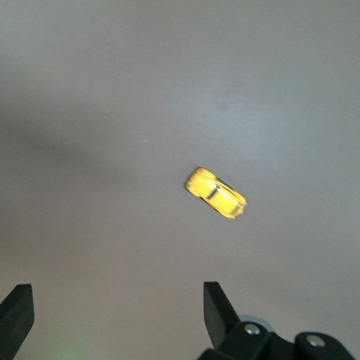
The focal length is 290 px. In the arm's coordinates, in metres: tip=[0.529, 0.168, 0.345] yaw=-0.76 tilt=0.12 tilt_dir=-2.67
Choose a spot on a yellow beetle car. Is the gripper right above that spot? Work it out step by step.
Yellow beetle car: at (217, 193)
Where the gripper would land: (138, 168)
Gap right in the picture ≈ 0.130 m
Gap up in the picture ≈ -0.037 m
Picture right, in the arm's axes = (cos(yaw), sin(yaw)) = (cos(-0.76), sin(-0.76)) = (0.725, -0.689)
Picture up, in the arm's axes = (-sin(yaw), cos(yaw)) = (0.689, 0.725)
Move = gap right · picture right + gap up · picture up = 0.130 · (0.725, -0.689) + (-0.037) · (0.689, 0.725) = (0.069, -0.116) m
Goal = tip + move = (0.529, 0.168) + (0.069, -0.116) = (0.598, 0.052) m
Distance to move = √(0.069² + (-0.116)²) = 0.135 m
Lined up (within 0.02 m)? 0.135 ≥ 0.02, so no
